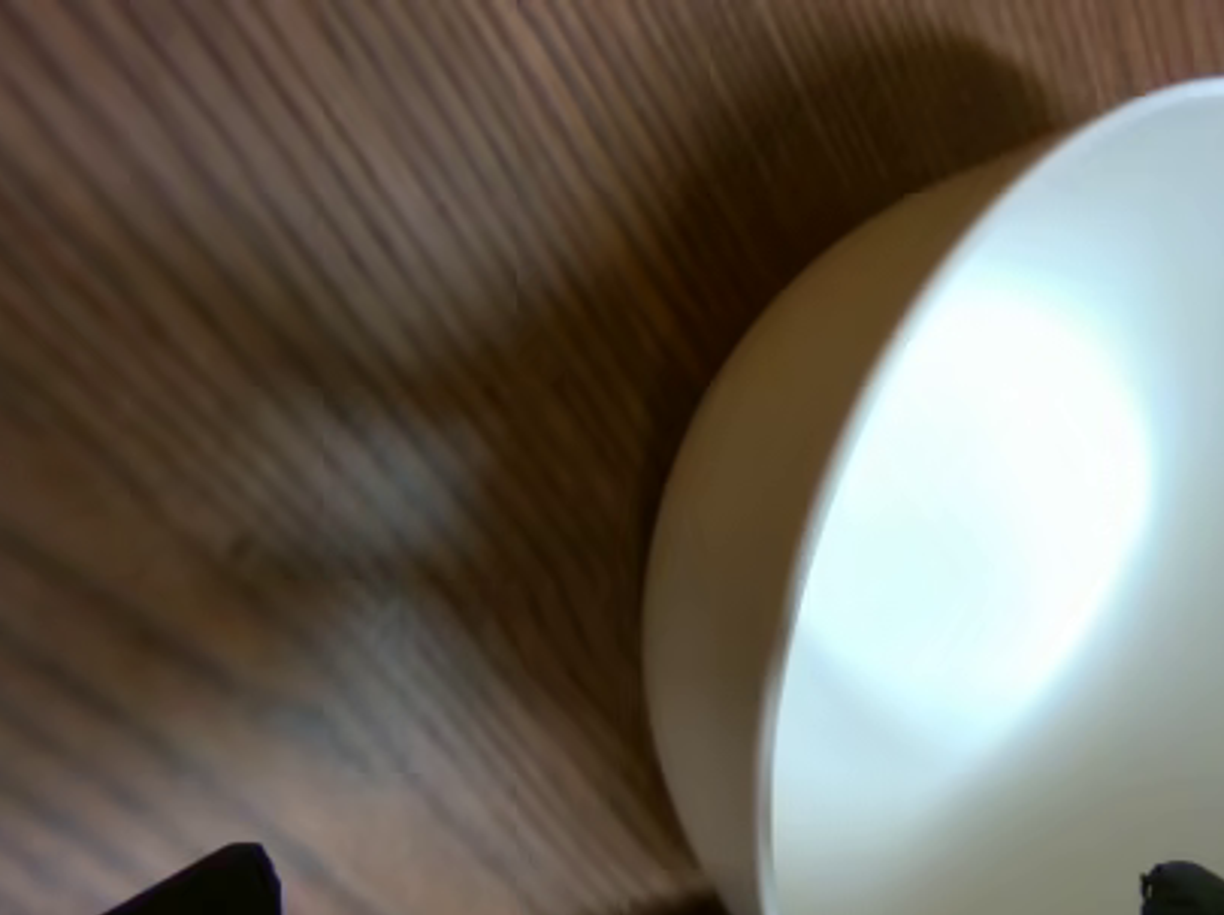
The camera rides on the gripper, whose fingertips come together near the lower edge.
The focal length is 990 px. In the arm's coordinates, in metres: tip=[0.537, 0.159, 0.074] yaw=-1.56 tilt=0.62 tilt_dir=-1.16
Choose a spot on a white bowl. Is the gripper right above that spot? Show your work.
White bowl: at (1056, 526)
Spot straight below the gripper: (445, 661)
Error right in the picture ≈ 0.143 m
Error up in the picture ≈ 0.008 m
Picture right, in the arm's axes = (cos(yaw), sin(yaw)) = (cos(-1.56), sin(-1.56)) = (0.011, -1.000)
Picture up, in the arm's axes = (-sin(yaw), cos(yaw)) = (1.000, 0.011)
Move = error right × picture right + error up × picture up = 0.143 × (0.011, -1.000) + 0.008 × (1.000, 0.011) = (0.010, -0.143) m
Target = tip + move = (0.537, 0.159) + (0.010, -0.143) = (0.547, 0.016) m
Length of the move = √(0.010² + (-0.143)²) = 0.143 m
Lined up (within 0.02 m)? 0.143 ≥ 0.02, so no
